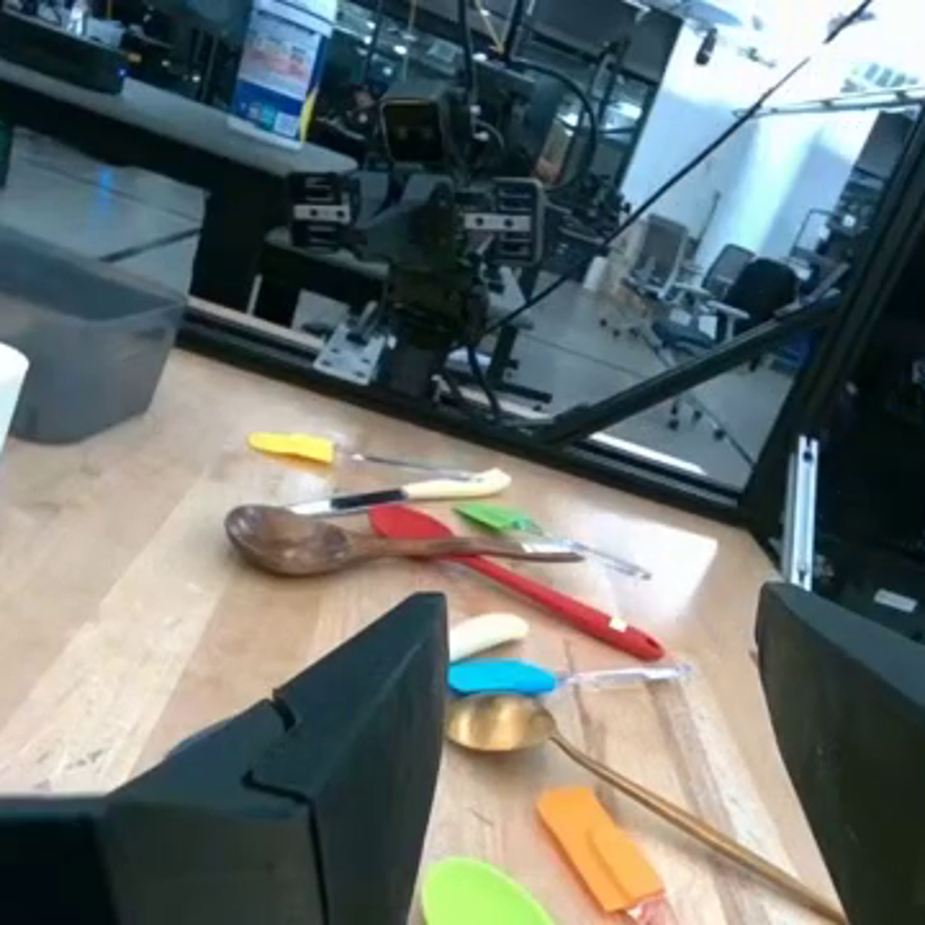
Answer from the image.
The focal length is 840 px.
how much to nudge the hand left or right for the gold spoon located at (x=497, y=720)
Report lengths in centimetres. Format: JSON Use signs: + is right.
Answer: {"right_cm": -2.0}
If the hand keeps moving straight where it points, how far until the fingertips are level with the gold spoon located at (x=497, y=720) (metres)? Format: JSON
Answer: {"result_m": 0.221}
